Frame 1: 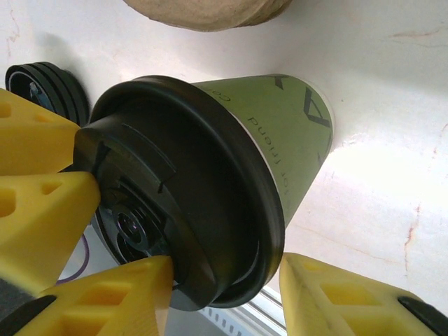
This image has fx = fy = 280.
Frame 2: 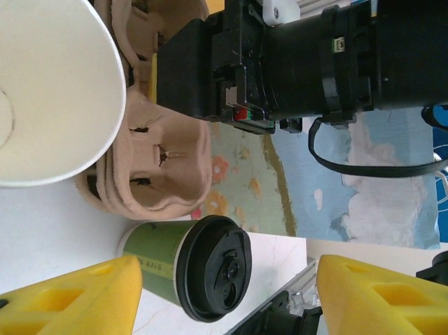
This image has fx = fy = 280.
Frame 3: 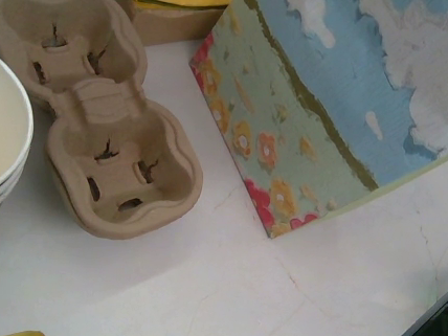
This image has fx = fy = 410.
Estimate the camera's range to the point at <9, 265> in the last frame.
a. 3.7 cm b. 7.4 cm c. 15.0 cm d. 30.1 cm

d

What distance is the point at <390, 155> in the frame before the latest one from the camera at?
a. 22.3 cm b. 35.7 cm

a

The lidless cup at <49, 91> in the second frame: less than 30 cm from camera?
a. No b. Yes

b

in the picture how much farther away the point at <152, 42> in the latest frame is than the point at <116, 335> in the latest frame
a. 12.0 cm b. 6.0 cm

a

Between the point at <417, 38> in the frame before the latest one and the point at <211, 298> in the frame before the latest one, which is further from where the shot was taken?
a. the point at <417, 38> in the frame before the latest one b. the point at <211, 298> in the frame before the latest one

b

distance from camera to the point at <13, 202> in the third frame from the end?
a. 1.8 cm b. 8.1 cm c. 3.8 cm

b

